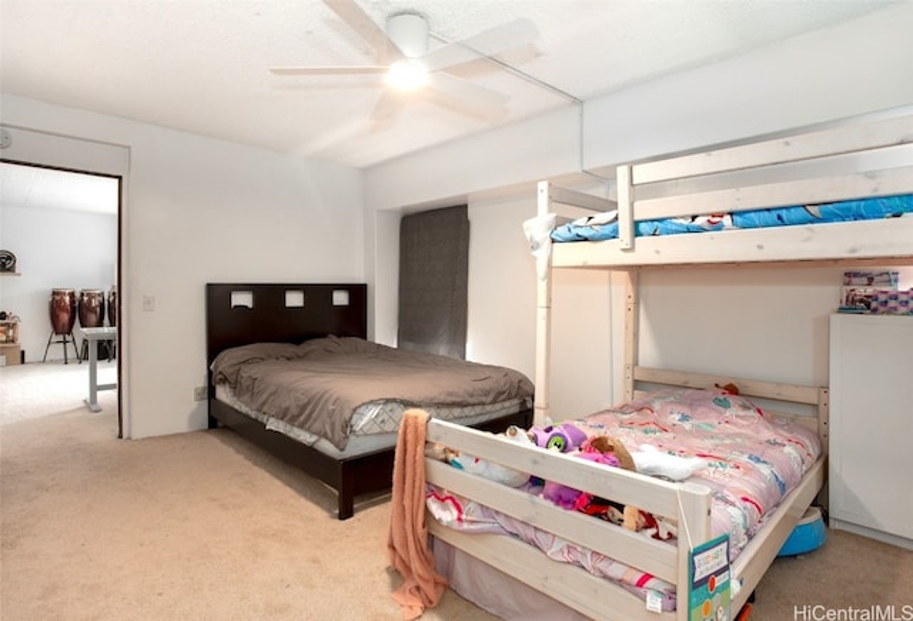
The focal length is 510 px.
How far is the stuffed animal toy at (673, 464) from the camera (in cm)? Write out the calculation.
Endpoints: (629, 451), (702, 470)
Actual span ≈ 24.9 cm
Span in the image = sqrt((702 - 629)^2 + (470 - 451)^2) = 75 px
Depth = focal length * actual span / span in the image = 510 * 24.9 / 75 = 169.3 cm
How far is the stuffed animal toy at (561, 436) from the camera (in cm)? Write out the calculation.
Endpoints: (532, 441), (586, 434)
Actual span ≈ 19.8 cm
Span in the image = sqrt((586 - 532)^2 + (441 - 434)^2) = 54 px
Depth = focal length * actual span / span in the image = 510 * 19.8 / 54 = 187.0 cm
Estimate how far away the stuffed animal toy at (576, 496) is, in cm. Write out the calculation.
Endpoints: (594, 451), (562, 507)
Actual span ≈ 20.1 cm
Span in the image = sqrt((594 - 562)^2 + (507 - 451)^2) = 64 px
Depth = focal length * actual span / span in the image = 510 * 20.1 / 64 = 160.2 cm
